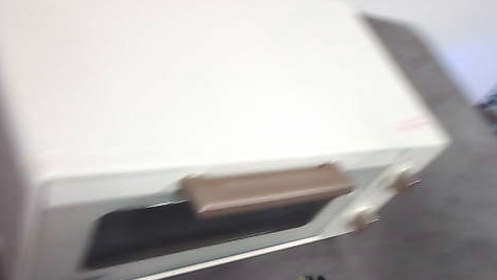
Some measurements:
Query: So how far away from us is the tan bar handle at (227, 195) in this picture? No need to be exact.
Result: 30 cm
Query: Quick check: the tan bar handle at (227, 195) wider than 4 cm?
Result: No
